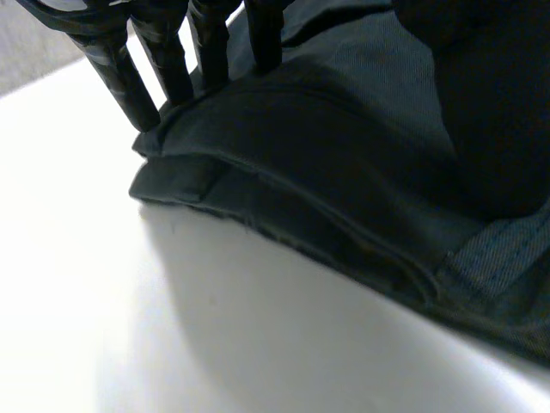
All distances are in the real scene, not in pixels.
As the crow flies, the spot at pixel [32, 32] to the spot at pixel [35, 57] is 3.4 cm.
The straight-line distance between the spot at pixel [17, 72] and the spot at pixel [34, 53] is 3.9 cm.
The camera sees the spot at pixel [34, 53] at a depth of 50.5 cm.
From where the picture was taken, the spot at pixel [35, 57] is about 50.7 cm away.
